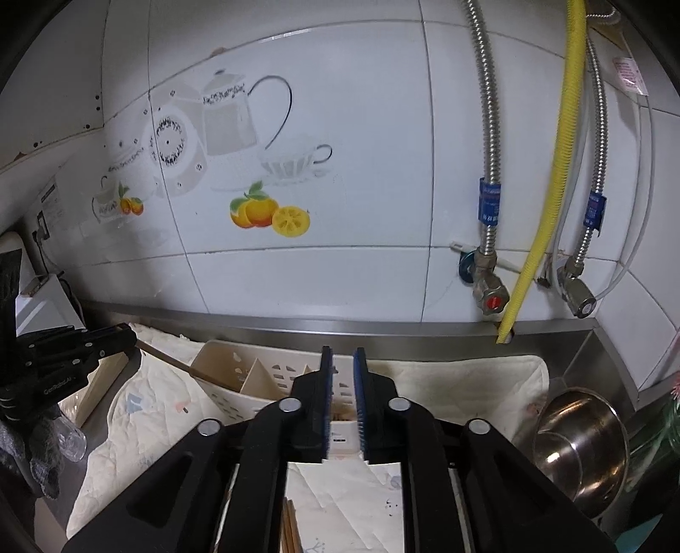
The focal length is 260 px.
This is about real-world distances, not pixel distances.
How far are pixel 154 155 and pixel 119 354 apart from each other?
46.1 centimetres

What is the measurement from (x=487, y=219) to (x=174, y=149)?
364 millimetres

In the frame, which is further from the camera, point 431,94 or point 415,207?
point 415,207

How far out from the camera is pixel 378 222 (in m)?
0.272

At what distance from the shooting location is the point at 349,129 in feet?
0.721

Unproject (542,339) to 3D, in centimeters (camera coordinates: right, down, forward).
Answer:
(29.8, 7.3, 29.3)

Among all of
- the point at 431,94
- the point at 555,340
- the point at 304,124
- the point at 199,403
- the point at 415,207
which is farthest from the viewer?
the point at 199,403

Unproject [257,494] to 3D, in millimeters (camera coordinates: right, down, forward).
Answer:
(-19, 47, 44)

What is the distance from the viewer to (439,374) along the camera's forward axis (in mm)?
337

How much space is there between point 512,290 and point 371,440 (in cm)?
31.3

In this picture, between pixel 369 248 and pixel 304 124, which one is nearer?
pixel 304 124

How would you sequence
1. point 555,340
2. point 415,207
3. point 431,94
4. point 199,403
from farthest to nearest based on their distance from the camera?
point 199,403
point 555,340
point 415,207
point 431,94

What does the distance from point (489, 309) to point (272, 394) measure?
274 millimetres

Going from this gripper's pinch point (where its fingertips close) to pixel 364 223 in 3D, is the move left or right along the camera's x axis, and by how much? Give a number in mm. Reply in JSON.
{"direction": "right", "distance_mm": 26}

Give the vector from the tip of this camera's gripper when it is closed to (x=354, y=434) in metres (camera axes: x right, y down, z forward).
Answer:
(0.016, 0.125, 0.129)

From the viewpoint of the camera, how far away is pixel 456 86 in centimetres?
17.4

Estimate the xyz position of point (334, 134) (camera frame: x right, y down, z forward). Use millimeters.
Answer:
(-5, -152, 224)

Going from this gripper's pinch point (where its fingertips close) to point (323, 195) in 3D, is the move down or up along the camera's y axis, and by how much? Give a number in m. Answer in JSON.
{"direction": "up", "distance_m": 0.136}

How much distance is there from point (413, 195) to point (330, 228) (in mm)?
97

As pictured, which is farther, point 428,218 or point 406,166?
point 428,218

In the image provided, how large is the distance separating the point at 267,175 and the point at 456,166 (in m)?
0.198

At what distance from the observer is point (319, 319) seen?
14.35 inches

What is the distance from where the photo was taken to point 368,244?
0.949 ft

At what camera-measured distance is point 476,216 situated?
0.247 m

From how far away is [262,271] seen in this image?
33.3 cm

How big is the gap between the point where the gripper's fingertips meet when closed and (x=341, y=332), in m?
0.217

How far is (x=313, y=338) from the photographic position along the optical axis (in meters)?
0.353
